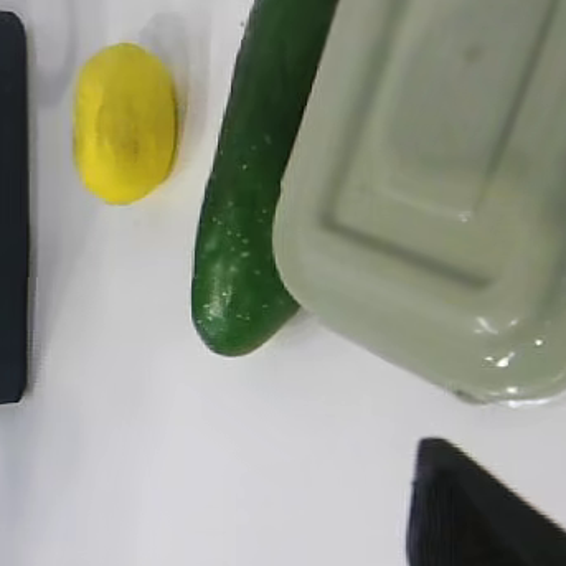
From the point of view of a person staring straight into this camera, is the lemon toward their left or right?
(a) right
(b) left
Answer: a
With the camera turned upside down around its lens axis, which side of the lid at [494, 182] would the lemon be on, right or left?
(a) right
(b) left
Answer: a
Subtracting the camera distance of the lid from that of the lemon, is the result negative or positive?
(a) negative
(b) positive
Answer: b
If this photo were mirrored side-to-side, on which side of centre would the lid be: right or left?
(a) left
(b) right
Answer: a
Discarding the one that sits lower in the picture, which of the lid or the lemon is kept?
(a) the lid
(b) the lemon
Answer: b
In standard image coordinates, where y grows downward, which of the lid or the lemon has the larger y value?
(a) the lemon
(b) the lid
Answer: b
